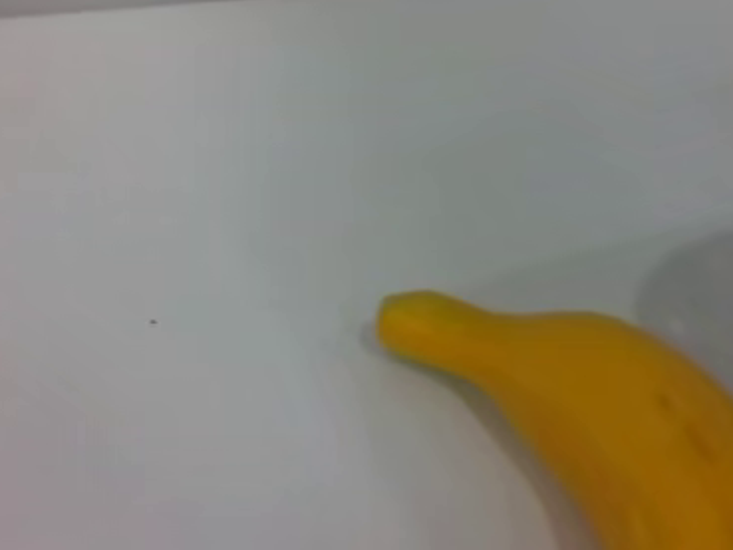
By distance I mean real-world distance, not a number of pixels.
How far is it from the point at x=48, y=253 over to the point at x=259, y=28? approx. 116 mm
I want to know how far the point at x=428, y=249 is from the point at x=46, y=459. approx. 110 mm
In three-dimensional space, how far apart are the point at x=36, y=213 and the point at x=547, y=255? approx. 130 mm
Need depth of the point at x=547, y=255 from the camera. approx. 313 mm
Could you estimate how far the point at x=48, y=253 is from the camera? approx. 294 mm
Say whether the point at x=439, y=50 is located less than 200 mm from the camera that shot this. Write 1 for yes and 0 for no. 0
